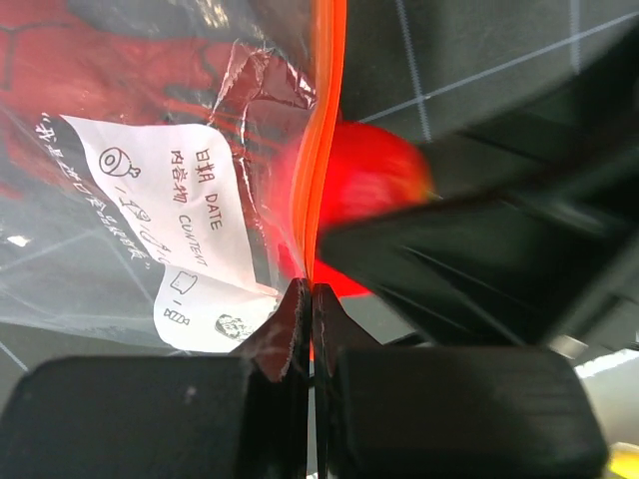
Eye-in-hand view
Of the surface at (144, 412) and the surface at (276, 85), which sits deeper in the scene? The surface at (276, 85)
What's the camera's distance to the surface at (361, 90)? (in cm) 23.3 cm
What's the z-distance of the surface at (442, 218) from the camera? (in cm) 10.7 cm
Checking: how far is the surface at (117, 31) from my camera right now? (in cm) 19.7 cm
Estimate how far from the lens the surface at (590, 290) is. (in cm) 8.4 cm
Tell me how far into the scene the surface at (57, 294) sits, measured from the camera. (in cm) 25.3 cm
